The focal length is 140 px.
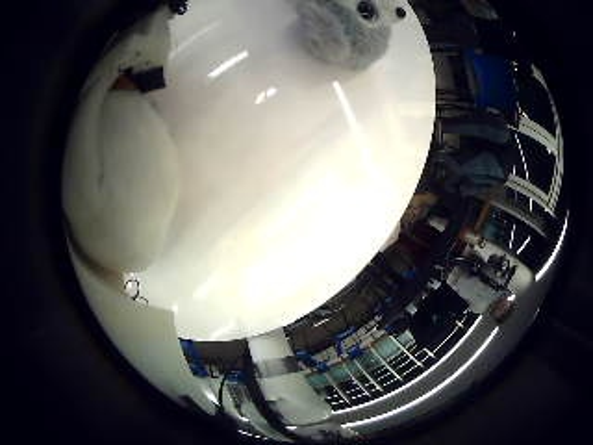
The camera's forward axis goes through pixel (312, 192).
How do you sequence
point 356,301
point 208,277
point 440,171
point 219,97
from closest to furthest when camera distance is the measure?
point 219,97, point 208,277, point 356,301, point 440,171

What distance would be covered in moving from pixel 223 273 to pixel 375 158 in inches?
8.62

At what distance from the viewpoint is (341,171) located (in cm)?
13.9

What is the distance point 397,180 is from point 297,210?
0.507 ft

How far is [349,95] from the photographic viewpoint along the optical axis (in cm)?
11.5

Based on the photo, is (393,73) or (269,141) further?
(393,73)

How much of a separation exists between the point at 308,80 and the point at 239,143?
7.6 cm

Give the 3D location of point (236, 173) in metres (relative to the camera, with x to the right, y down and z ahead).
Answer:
(-0.060, -0.013, 0.099)

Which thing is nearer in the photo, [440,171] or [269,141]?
[269,141]

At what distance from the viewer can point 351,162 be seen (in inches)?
5.53

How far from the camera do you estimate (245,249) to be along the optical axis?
12.4cm

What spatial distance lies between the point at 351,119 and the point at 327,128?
0.029 m

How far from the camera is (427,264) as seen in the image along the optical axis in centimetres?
73.3

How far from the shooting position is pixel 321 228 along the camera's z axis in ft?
0.506

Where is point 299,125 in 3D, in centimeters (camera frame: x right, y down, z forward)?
(-1.2, -5.3, 10.7)

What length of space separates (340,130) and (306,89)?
4.8 centimetres

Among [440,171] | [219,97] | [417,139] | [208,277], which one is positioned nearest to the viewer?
[219,97]

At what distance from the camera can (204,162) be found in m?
0.086

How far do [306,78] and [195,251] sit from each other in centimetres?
18.8

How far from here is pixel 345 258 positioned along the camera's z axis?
0.197 m

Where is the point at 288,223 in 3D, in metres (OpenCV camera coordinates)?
(-0.025, 0.034, 0.134)

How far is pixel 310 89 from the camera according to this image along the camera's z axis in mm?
100
